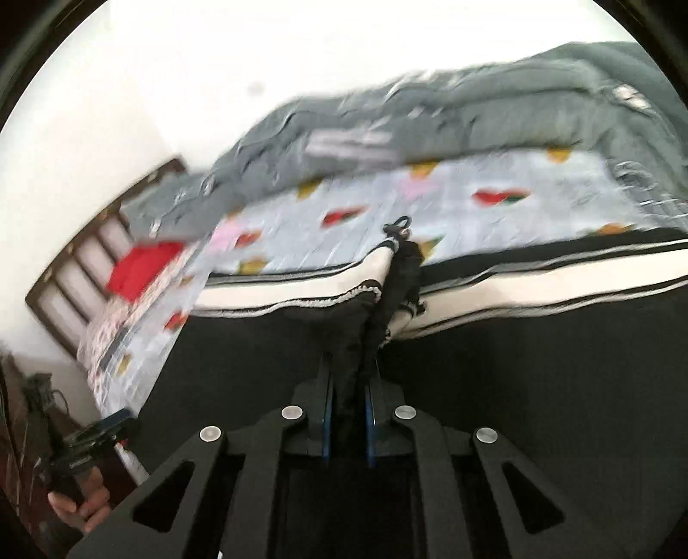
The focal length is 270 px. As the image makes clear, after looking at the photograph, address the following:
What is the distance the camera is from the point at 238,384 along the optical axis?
0.20 m

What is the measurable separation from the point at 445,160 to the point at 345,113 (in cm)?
21.4

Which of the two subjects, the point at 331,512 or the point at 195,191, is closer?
the point at 331,512

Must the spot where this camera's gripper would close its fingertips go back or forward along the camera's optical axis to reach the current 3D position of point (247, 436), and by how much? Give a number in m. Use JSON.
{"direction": "back", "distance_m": 0.061}

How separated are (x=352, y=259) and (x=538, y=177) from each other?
30.9cm

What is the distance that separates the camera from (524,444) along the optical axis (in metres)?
0.10

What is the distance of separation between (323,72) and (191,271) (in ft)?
2.19

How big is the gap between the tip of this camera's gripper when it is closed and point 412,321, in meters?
0.08

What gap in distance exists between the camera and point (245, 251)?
48.0 centimetres

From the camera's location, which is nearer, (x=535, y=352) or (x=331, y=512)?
(x=331, y=512)

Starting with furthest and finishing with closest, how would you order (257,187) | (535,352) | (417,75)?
(257,187) → (417,75) → (535,352)

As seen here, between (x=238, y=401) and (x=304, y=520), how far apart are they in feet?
0.37

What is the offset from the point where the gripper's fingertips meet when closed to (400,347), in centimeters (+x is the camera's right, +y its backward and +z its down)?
(3.5, -5.4, 0.2)

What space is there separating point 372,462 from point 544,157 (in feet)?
1.52

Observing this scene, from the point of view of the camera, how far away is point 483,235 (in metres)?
0.26

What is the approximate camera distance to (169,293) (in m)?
0.51

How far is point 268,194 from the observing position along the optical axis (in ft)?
1.99

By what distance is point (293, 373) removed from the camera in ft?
0.63

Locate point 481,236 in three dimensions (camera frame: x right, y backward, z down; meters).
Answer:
(0.142, -0.255, -0.061)

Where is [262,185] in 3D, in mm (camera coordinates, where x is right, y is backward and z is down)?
(-215, -602, -269)

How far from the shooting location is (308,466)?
6.6 centimetres

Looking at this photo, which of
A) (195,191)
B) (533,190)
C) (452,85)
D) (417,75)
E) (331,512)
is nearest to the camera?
(331,512)

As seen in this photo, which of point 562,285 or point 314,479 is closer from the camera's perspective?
point 314,479

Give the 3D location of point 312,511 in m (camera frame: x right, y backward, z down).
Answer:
(-0.020, -0.109, 0.121)

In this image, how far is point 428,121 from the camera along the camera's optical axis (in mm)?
349

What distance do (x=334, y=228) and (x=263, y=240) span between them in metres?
0.17

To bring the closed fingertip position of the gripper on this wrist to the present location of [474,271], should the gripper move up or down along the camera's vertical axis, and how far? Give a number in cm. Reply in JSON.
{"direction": "up", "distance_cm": 5.4}
